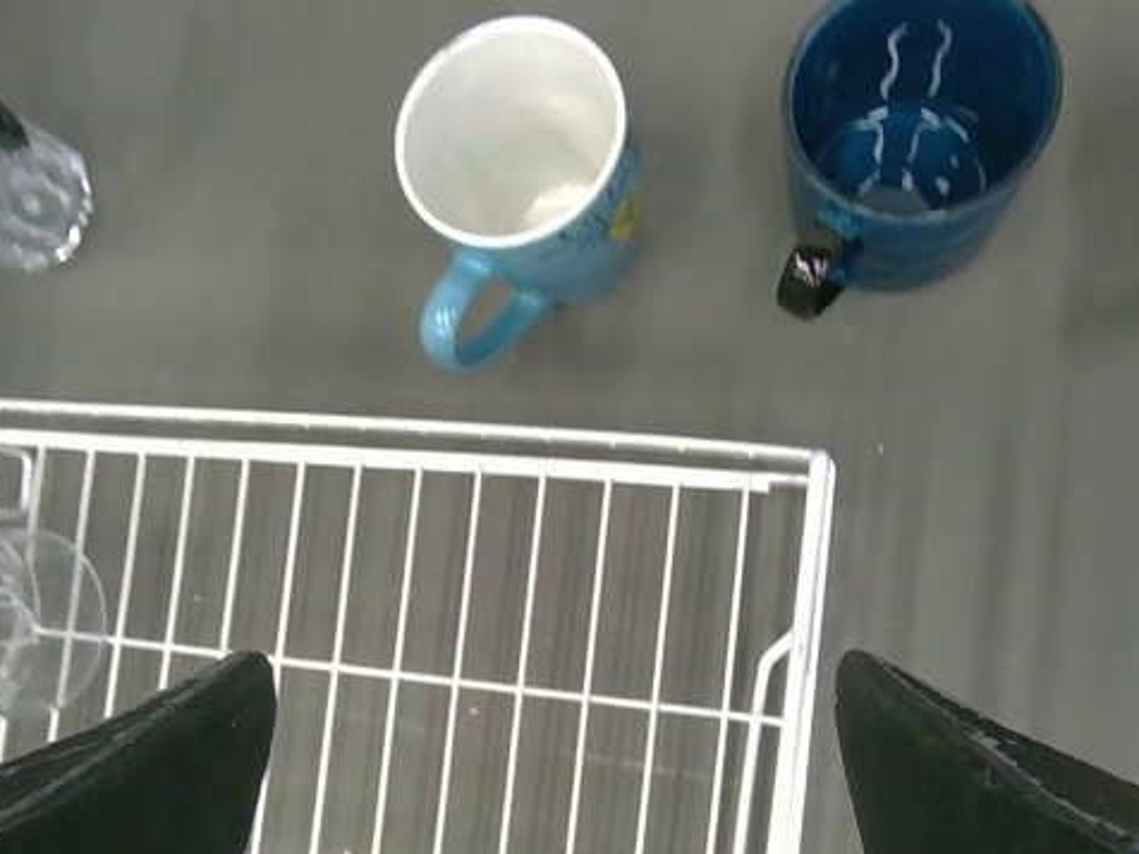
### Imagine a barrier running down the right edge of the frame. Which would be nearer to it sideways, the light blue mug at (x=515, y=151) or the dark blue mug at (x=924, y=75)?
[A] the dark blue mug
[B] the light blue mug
[A] the dark blue mug

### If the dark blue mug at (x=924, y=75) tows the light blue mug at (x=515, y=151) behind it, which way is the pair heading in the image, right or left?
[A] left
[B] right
[B] right

